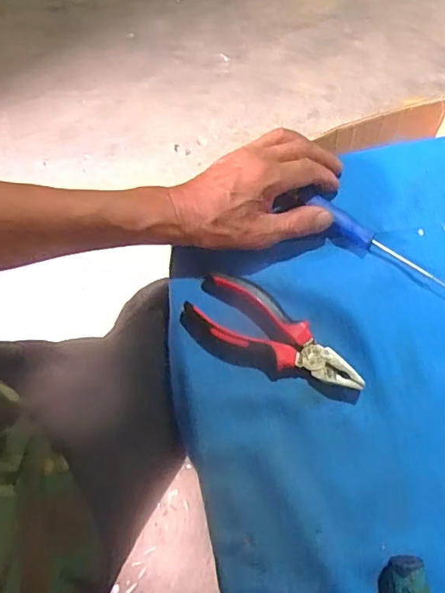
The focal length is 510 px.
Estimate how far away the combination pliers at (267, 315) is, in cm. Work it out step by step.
Edge pixels: (186, 301), (359, 390)
Physical span across the view ≈ 16.2 cm
Apparent span = sqrt((359 - 186)^2 + (390 - 301)^2) = 195 px
Distance = focal length * physical span / apparent span = 510 * 16.2 / 195 = 42.4 cm
